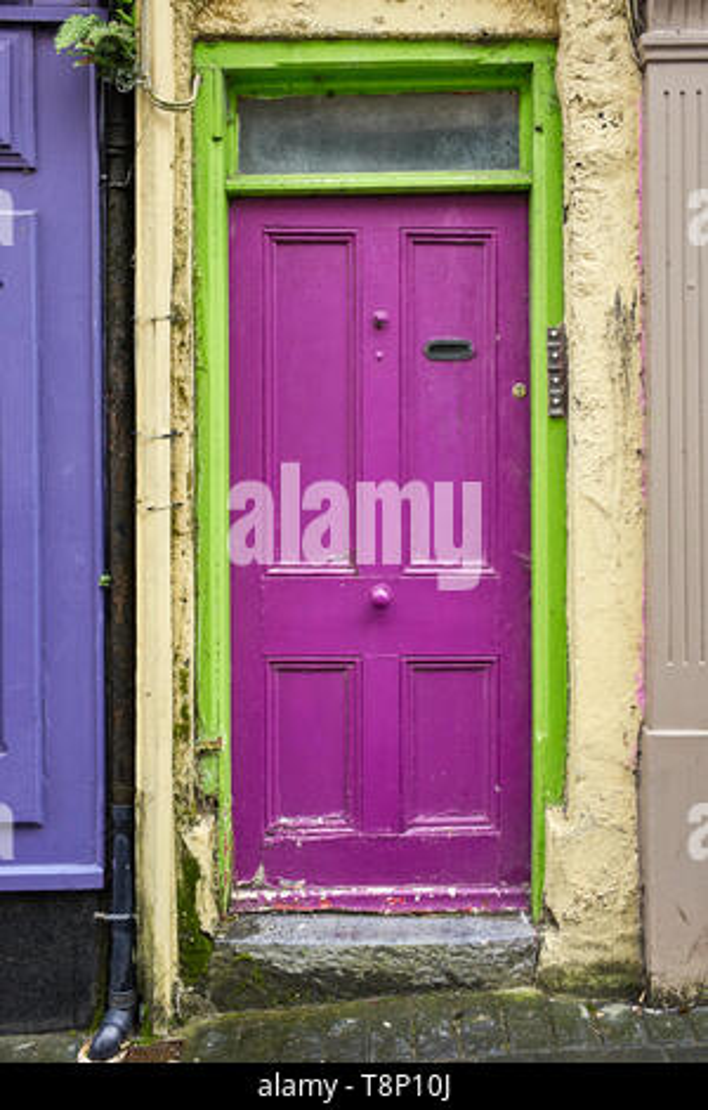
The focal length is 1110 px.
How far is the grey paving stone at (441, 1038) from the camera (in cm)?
364.3
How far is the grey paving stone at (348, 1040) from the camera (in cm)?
366.9
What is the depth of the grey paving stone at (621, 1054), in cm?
354.9
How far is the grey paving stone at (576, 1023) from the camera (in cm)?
372.5
